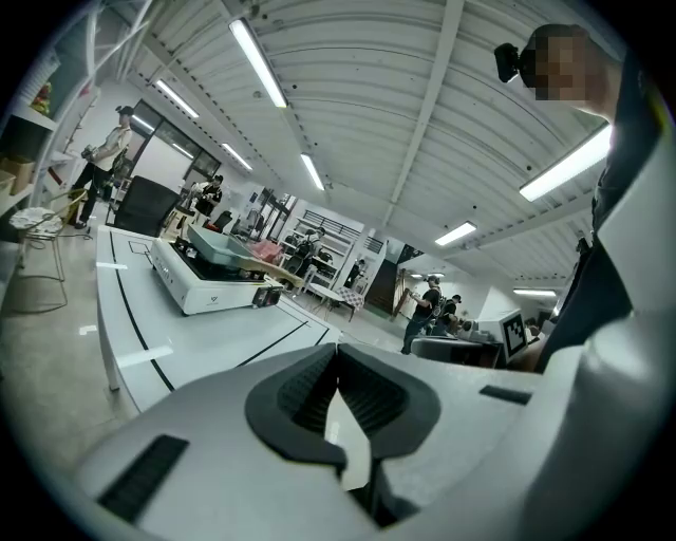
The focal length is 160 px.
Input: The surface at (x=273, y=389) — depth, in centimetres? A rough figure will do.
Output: I'd say 6 centimetres.
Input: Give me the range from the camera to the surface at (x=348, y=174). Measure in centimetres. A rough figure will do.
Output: Looks like 313 centimetres.
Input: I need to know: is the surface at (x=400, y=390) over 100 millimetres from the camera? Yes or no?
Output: no
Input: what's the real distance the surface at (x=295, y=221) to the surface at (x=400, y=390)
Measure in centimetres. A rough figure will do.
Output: Around 490 centimetres, point to point.
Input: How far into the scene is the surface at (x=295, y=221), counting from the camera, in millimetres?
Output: That's 4567 millimetres.
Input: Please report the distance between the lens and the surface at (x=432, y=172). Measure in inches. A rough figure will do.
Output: 77 inches from the camera.
